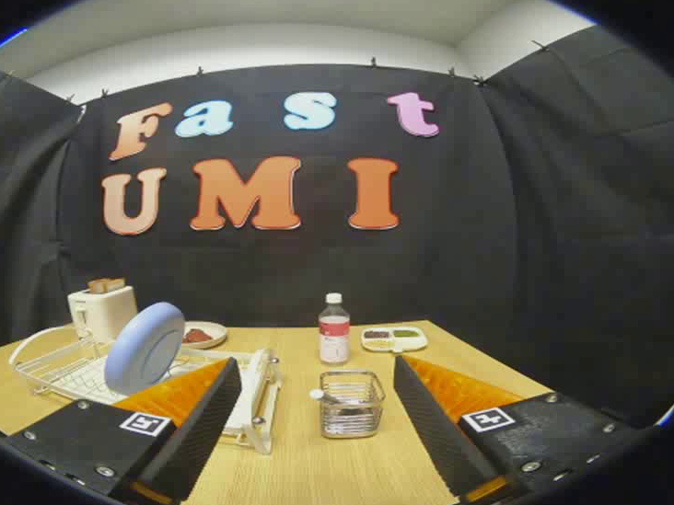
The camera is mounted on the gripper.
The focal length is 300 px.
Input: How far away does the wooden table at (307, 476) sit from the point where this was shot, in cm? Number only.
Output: 22.8
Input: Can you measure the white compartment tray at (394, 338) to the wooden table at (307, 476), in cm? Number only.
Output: 49.0
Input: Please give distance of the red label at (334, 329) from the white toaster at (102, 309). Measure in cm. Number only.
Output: 57.3
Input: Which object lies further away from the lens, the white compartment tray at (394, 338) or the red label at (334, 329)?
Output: white compartment tray
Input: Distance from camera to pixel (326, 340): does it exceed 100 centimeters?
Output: No.
